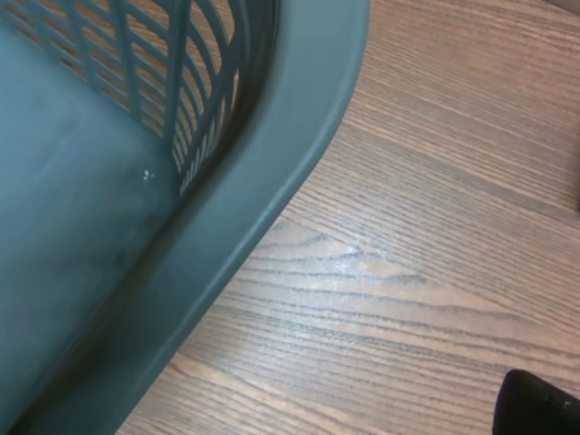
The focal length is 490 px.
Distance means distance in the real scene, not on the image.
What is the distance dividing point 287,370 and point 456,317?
139mm

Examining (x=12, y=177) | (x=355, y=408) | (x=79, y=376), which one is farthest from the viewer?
(x=355, y=408)

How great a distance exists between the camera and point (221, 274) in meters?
0.082

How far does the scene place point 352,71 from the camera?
0.089 metres

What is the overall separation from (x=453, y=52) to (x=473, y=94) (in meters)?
0.039

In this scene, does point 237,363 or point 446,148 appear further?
point 446,148

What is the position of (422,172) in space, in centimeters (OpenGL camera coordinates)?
(10.4, 3.5, -40.7)

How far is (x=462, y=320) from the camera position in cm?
40.0

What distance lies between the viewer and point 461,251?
15.97 inches

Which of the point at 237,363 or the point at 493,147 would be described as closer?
the point at 237,363

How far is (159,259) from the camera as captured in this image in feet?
0.264

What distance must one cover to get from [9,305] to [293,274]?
8.18 inches

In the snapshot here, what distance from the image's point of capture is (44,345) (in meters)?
0.324

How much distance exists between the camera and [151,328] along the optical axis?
0.079 metres

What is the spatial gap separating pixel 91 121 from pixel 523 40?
35.9cm

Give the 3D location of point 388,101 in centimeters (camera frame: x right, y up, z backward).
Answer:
(7.8, 9.3, -40.9)

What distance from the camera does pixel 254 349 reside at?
1.206 feet

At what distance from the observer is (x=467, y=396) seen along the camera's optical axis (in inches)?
15.52

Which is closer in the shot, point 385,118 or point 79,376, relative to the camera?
point 79,376

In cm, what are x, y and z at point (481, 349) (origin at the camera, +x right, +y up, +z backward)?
(14.8, -10.3, -40.0)

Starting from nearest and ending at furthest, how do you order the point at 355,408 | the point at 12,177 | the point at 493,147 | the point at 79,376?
the point at 79,376 < the point at 12,177 < the point at 355,408 < the point at 493,147

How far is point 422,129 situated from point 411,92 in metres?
0.031
